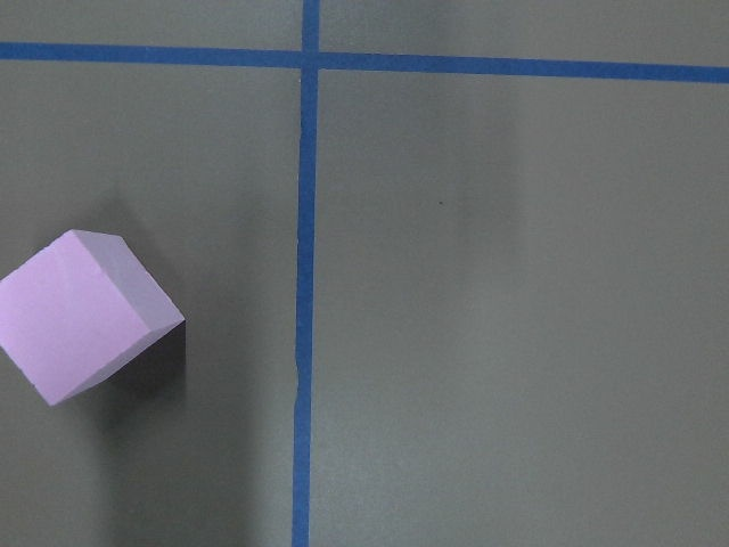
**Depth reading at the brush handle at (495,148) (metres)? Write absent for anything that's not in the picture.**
absent

